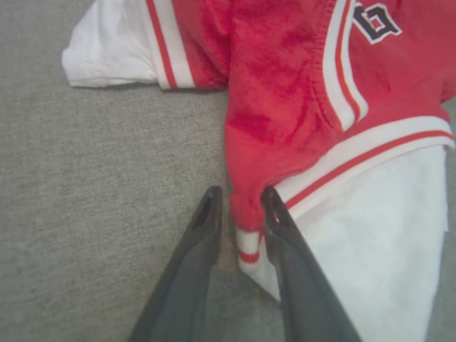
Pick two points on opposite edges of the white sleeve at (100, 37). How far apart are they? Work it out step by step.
Actual size ≈ 3.7 cm
Edges: (71, 39), (146, 34)
Size in the image = sqrt((146 - 71)^2 + (39 - 34)^2) = 75 px
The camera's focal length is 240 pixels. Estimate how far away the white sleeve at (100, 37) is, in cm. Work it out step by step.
Distance from the camera = focal length * actual size / size in the image = 240 * 3.7 / 75 = 11.8 cm
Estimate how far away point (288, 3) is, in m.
0.10
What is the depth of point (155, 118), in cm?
11.9
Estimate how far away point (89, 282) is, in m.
0.09
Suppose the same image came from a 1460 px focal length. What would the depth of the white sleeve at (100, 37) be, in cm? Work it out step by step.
Distance from the camera = focal length * actual size / size in the image = 1460 * 3.7 / 75 = 72.0 cm
